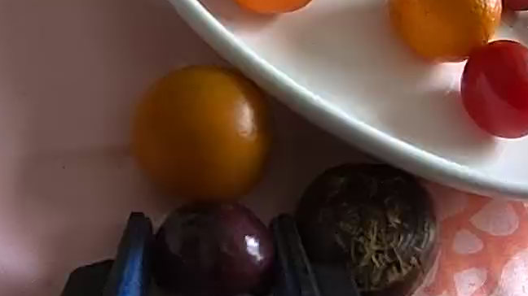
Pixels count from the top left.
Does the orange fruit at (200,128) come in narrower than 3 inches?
Yes

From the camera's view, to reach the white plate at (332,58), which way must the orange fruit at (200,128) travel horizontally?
Right

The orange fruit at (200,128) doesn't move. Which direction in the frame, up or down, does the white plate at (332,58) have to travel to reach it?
Down

